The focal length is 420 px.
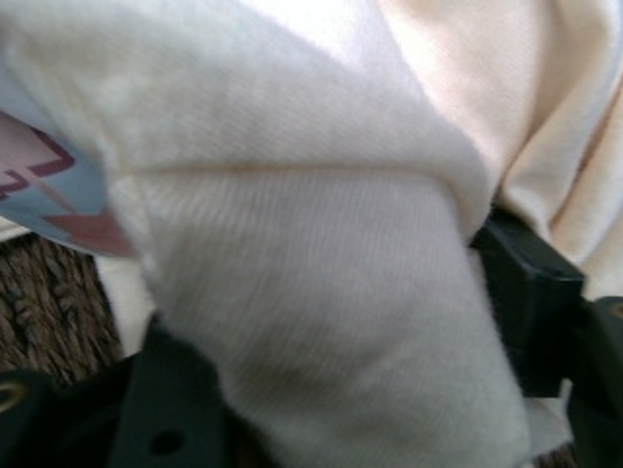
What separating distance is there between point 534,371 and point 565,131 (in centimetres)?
5.5

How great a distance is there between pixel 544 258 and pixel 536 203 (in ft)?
0.069

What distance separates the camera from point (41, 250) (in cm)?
13.0

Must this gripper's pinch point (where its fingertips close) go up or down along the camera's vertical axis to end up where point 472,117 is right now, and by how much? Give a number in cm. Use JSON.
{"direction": "up", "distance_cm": 2.9}

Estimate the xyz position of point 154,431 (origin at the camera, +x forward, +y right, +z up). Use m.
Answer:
(0.056, -0.020, -0.026)

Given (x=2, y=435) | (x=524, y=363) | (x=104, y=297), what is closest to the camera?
(x=2, y=435)

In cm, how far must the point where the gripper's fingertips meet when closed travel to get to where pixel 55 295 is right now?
9.7

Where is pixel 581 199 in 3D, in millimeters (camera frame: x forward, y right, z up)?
(97, 65, 8)

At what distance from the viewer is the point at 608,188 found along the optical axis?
3.77 inches

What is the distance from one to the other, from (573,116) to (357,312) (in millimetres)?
74

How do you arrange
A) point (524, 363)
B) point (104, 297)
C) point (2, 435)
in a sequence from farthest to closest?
1. point (104, 297)
2. point (524, 363)
3. point (2, 435)

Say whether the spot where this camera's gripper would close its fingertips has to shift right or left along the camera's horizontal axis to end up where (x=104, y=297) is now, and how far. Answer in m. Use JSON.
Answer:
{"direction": "left", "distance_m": 0.078}

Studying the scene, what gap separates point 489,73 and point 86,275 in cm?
12.4

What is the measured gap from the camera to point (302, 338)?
6.0 cm

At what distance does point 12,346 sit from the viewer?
132mm

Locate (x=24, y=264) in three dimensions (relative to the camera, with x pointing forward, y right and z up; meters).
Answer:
(0.131, -0.086, -0.009)

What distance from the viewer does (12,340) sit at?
132 mm

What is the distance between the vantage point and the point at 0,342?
5.20 inches

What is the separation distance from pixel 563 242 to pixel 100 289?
0.420ft

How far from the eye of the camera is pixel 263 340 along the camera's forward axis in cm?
6.1

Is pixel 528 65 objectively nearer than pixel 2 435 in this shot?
No

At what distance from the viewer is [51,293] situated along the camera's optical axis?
0.131m

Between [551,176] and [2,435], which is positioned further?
[551,176]

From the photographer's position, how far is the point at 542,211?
0.315ft

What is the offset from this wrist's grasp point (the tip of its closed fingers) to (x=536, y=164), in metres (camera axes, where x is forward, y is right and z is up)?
(-0.016, 0.036, 0.018)

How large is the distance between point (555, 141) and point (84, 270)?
133 millimetres
